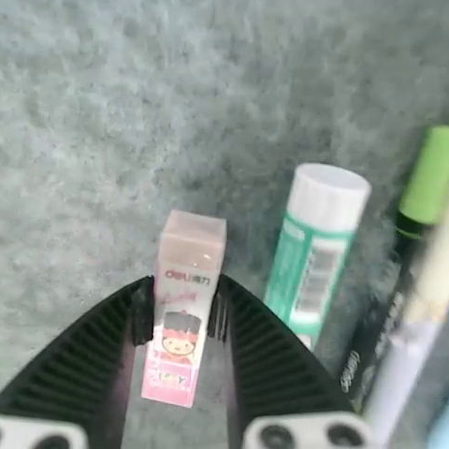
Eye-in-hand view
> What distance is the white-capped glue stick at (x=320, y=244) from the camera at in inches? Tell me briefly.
Approximately 4.6 inches.
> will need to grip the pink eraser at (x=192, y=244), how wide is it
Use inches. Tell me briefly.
Close to 0.6 inches.
